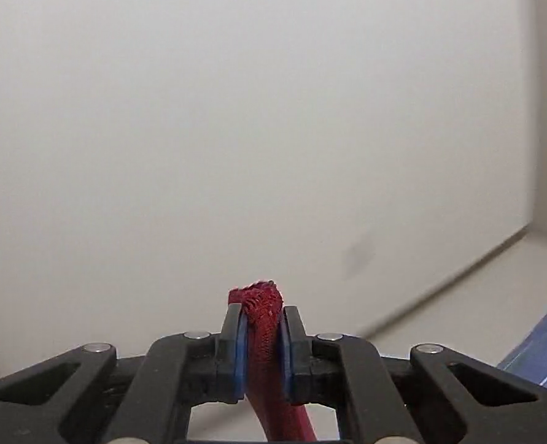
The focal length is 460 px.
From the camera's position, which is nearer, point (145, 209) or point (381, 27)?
point (145, 209)

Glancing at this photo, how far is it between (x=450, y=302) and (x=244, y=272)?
29.47 inches

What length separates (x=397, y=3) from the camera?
3.468 ft

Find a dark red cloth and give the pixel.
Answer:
(261,317)

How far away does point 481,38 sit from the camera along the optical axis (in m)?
1.24

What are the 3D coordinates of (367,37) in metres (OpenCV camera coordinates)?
(0.230, -0.448, 1.039)

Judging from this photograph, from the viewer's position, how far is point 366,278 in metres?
1.23

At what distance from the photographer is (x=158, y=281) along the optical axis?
94.0cm

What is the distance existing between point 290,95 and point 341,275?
485 mm

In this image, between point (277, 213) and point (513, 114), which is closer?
point (277, 213)

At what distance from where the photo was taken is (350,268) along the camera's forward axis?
3.905 feet

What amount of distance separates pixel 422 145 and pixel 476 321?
0.56m

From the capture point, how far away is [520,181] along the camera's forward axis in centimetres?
150.0

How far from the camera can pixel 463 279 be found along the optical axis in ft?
4.82

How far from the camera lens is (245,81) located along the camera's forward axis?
3.007ft

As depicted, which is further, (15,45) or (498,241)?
(498,241)

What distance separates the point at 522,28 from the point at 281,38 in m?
0.99

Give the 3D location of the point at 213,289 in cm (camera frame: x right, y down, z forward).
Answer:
(-13.3, 15.0, 100.9)
